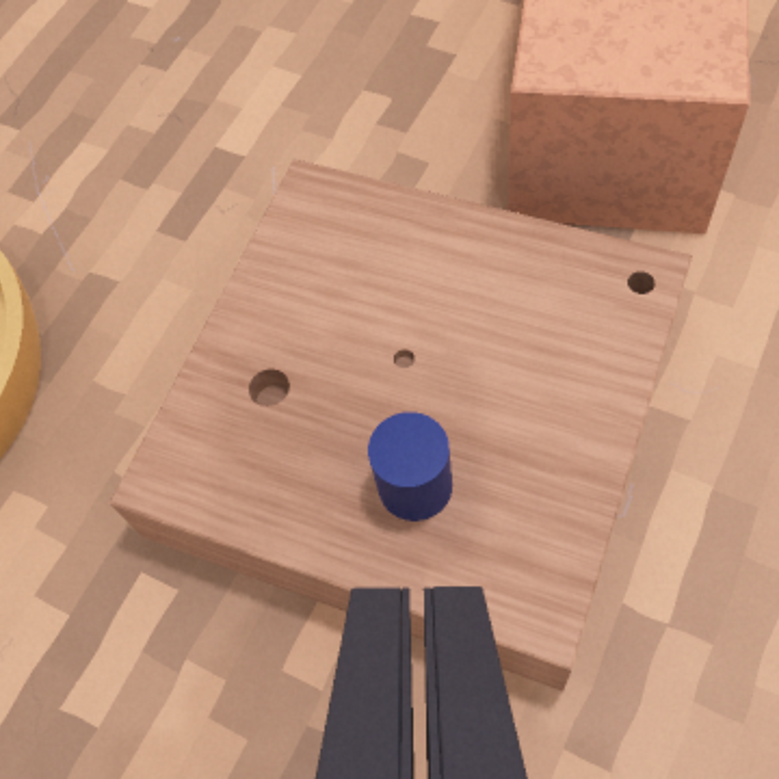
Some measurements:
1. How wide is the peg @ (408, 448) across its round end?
1.6 centimeters
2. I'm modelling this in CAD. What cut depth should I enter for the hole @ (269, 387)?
0.8 centimeters
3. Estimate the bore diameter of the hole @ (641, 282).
0.6 centimeters
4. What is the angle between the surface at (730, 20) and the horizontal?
0°
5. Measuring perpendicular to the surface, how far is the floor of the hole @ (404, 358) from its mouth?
0.3 centimeters
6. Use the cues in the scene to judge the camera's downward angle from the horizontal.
62°
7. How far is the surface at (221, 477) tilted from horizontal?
0°
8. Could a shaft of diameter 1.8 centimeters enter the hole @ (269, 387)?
no
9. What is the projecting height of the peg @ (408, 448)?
2.0 centimeters
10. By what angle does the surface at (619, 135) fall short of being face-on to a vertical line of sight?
90°
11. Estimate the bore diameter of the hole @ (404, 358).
0.5 centimeters
